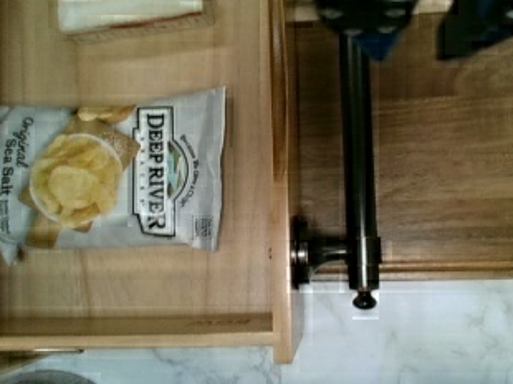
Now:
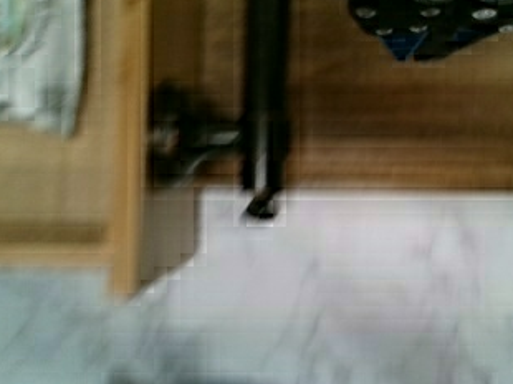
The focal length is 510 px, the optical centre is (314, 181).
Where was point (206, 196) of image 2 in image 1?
[308, 290]
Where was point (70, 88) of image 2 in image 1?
[214, 218]
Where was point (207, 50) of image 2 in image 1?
[305, 181]
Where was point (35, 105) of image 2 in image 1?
[193, 232]
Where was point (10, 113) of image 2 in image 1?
[176, 239]
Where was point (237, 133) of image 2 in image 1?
[346, 249]
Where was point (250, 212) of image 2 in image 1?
[356, 303]
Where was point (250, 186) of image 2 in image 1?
[355, 285]
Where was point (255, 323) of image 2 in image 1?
out of view
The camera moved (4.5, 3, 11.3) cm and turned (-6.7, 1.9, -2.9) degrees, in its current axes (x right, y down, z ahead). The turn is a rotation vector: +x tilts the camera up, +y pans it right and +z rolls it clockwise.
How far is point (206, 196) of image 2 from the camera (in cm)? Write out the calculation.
In image 1: (308, 290)
Lens distortion: small
Without the rotation = (308, 290) rotated by (6.7, -1.9, 2.9) degrees = (287, 228)
Disparity in x = 287 − 206 = 81 px
Pixels from centre = 287 − 314 = -27 px
Depth = (focal length × move right − pixels from centre × move ahead) ÷ disparity = (510 × 4.5 − (-27) × 11.3) ÷ 81 = (2295 − (-305.1)) ÷ 81 = 2600.1 ÷ 81 = 32.1 cm
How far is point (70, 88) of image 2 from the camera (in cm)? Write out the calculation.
In image 1: (214, 218)
Lens distortion: small
Without the rotation = (214, 218) rotated by (6.7, -1.9, 2.9) degrees = (196, 153)
Disparity in x = 196 − 70 = 126 px
Pixels from centre = 196 − 314 = -118 px
Depth = (focal length × move right − pixels from centre × move ahead) ÷ disparity = (510 × 4.5 − (-118) × 11.3) ÷ 126 = (2295 − (-1333.4)) ÷ 126 = 3628.4 ÷ 126 = 28.8 cm
